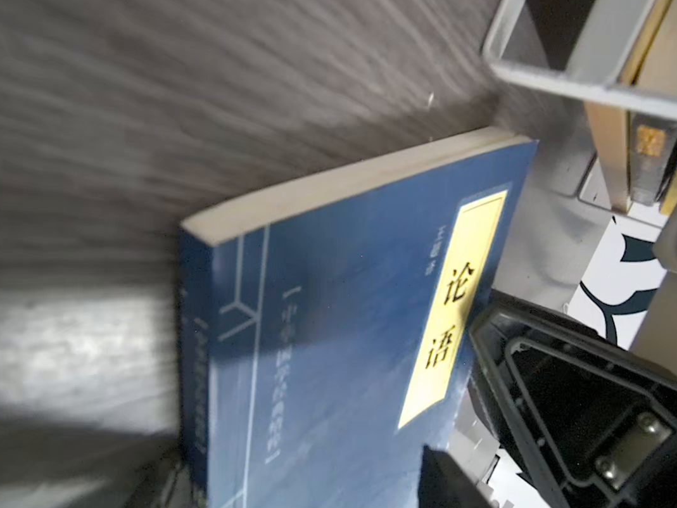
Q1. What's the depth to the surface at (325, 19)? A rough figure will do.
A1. roughly 7 cm

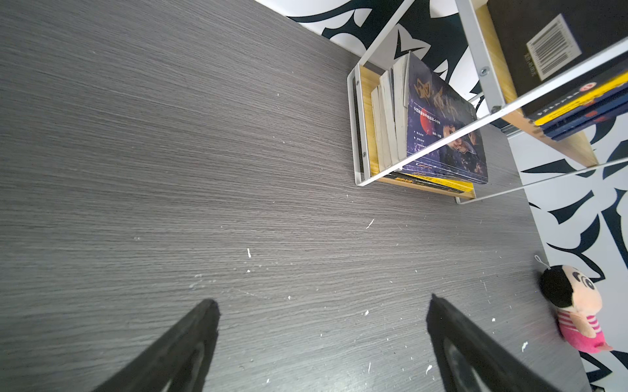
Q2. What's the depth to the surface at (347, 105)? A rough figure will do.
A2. roughly 40 cm

